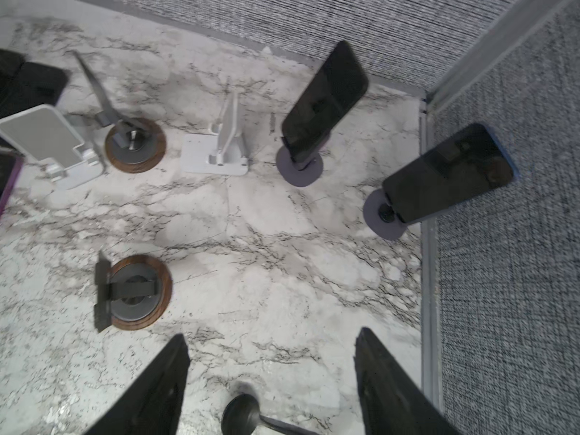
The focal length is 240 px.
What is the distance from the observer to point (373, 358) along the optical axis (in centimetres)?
8.5

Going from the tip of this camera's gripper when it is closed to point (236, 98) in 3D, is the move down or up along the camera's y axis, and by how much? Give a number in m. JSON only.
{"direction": "up", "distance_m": 0.187}

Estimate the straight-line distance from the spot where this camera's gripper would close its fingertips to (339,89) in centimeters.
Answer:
28.3

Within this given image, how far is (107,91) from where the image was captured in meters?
0.383

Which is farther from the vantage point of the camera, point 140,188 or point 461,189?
point 140,188

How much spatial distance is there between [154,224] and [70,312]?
148 mm

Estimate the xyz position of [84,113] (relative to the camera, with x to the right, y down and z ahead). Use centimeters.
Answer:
(-34.4, -16.3, 36.5)

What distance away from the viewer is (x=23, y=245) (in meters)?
0.302

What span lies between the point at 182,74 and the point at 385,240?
45.7cm

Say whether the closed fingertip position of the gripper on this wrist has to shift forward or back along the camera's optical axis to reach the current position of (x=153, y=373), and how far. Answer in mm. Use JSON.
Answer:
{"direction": "back", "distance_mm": 25}

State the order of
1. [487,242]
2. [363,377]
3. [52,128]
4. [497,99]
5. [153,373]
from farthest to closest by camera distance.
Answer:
[497,99] → [487,242] → [52,128] → [363,377] → [153,373]

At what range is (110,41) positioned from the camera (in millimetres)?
406

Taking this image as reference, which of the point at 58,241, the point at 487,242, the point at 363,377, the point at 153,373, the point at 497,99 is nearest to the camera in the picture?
the point at 153,373

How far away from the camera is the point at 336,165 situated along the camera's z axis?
45.0cm

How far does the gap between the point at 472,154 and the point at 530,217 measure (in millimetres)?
164

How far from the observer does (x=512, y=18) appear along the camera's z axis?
426 millimetres

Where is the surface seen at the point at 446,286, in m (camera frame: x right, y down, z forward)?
(0.275, 0.114, 0.475)

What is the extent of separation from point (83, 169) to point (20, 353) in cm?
23.8

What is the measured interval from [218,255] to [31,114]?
0.282m

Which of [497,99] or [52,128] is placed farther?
[497,99]

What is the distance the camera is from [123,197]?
34.9 centimetres

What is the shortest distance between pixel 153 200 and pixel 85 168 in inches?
4.30

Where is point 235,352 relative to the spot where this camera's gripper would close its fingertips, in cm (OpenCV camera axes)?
(-6.6, 12.8, 24.3)

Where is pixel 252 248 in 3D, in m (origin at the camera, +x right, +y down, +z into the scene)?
(-0.061, 0.044, 0.378)

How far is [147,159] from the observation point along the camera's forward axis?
362mm

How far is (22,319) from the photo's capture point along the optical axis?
11.19 inches
